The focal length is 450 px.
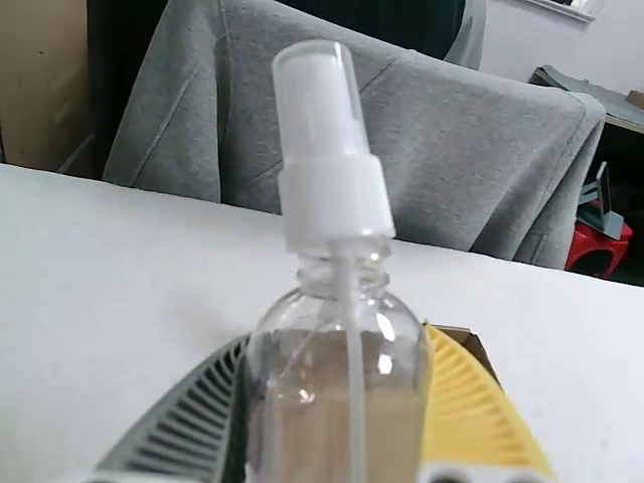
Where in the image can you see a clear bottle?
(337,386)

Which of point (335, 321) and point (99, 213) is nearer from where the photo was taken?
point (335, 321)

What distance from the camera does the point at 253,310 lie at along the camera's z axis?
36.6 centimetres

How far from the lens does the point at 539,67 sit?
167.3 centimetres

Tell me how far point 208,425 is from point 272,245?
350 mm

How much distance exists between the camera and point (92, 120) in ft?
3.855

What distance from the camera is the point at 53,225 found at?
0.371m

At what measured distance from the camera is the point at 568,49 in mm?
1643

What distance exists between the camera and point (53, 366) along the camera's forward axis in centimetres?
28.3

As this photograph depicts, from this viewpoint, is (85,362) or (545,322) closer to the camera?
(85,362)

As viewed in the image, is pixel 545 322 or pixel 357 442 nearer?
pixel 357 442

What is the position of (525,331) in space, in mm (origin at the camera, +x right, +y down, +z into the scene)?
(198, 87, 446)

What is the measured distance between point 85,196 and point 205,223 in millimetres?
107

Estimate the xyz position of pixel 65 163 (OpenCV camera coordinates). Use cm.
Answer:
(-60.1, -18.5, 106.4)

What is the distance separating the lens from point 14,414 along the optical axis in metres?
0.254

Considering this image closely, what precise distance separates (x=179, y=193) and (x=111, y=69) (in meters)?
0.976

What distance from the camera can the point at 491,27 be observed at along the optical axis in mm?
1585

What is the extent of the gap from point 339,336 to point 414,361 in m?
0.017
